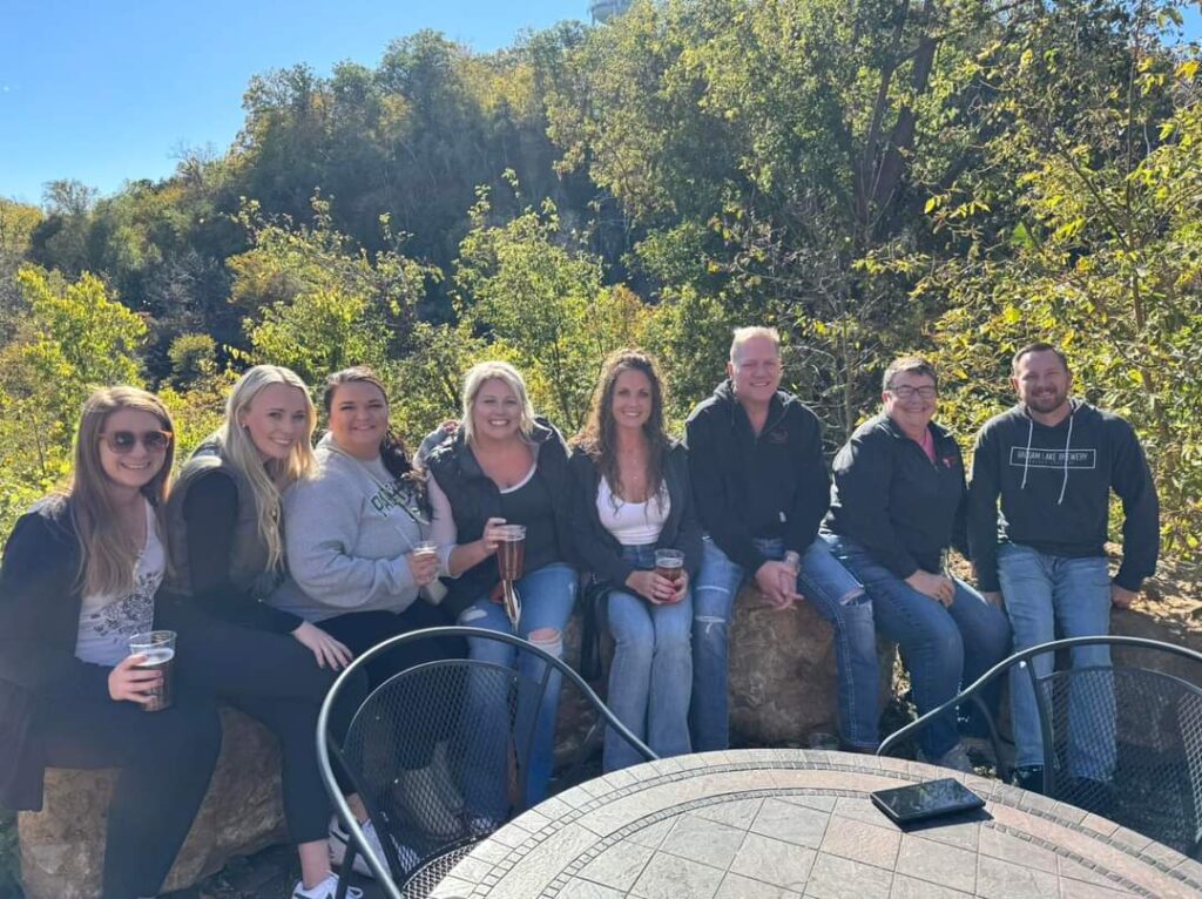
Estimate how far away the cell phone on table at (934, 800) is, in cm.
197.9
